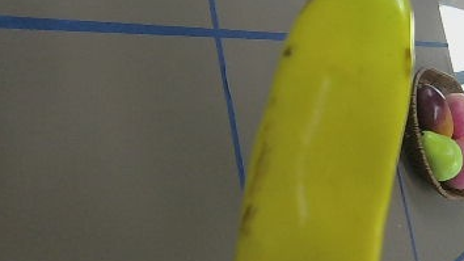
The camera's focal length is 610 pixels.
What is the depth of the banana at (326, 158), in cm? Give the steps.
Actual span ≈ 3.3 cm
Edge pixels: (253, 147), (395, 169)
Span in pixels = sqrt((395 - 253)^2 + (169 - 147)^2) = 144 px
Depth = focal length * actual span / span in pixels = 610 * 3.3 / 144 = 14.0 cm
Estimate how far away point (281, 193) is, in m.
0.132
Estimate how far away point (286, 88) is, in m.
0.142
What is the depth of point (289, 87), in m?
0.141
